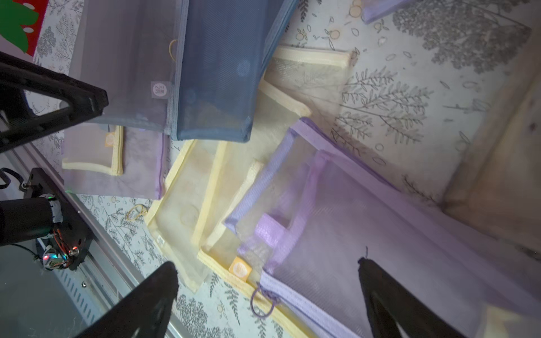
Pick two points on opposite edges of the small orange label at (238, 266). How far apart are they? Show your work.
True size ≈ 2.0 cm
Edges: (232, 263), (249, 274)
Apparent size = √((249 - 232)² + (274 - 263)²) = 20 px
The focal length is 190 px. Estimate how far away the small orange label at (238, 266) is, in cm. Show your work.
Distance from the camera = focal length × true size / apparent size = 190 × 2.0 / 20 = 19.0 cm
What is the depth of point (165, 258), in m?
0.251
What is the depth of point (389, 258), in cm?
14.1
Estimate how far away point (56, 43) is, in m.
0.351
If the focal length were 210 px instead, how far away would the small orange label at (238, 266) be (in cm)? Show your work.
Distance from the camera = focal length × true size / apparent size = 210 × 2.0 / 20 = 21.0 cm
